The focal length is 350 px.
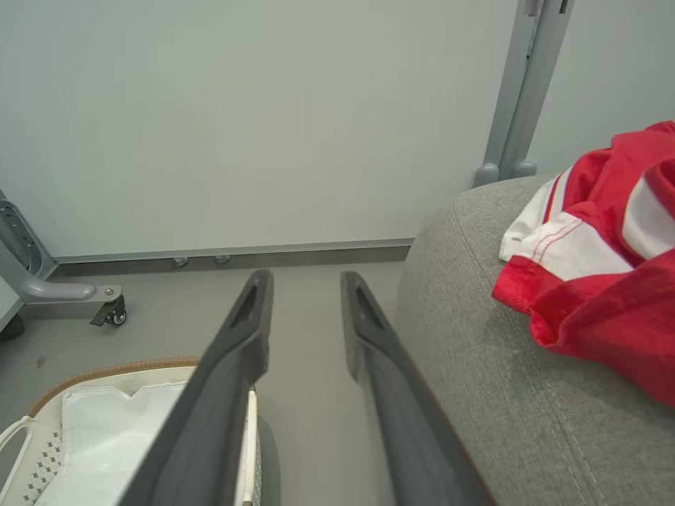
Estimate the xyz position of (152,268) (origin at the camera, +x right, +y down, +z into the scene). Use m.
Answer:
(-0.460, 0.039, 0.809)

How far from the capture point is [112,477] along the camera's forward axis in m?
0.402

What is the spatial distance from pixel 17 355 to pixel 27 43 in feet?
1.912

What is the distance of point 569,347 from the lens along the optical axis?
201 mm

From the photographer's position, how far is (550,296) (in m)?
0.203

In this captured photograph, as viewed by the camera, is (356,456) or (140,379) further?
(356,456)

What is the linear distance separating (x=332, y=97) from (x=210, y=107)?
0.202m

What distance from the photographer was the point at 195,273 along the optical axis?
78.8cm

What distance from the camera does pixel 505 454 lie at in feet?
0.714

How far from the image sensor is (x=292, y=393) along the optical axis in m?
0.555

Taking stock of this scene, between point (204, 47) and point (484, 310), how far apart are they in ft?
1.707

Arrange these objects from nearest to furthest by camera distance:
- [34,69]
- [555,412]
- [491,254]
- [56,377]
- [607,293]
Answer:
[607,293] → [555,412] → [491,254] → [34,69] → [56,377]

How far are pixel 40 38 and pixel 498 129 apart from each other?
2.456 feet

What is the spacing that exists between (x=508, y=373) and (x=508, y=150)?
19.88 inches

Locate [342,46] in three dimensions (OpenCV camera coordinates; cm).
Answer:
(0.8, -30.8, 51.2)

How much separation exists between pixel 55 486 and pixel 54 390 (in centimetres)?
11.7

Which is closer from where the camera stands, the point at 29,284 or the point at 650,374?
the point at 650,374

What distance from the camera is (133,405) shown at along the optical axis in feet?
1.439

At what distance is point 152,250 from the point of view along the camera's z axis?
2.384 feet

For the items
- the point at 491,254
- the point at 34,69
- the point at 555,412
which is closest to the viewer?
the point at 555,412

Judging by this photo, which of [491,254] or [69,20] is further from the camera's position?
[69,20]

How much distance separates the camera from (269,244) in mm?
735

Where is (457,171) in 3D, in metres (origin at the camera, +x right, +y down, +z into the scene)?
(0.216, -0.147, 0.654)
